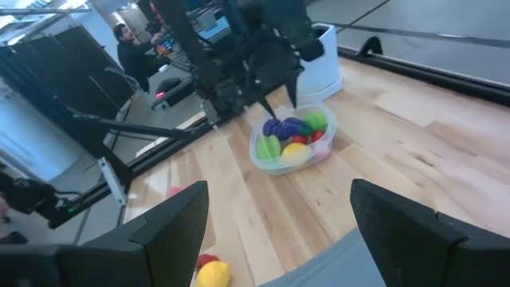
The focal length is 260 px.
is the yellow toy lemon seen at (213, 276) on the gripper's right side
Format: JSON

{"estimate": false}

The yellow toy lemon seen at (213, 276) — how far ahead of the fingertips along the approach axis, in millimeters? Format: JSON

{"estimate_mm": 171}

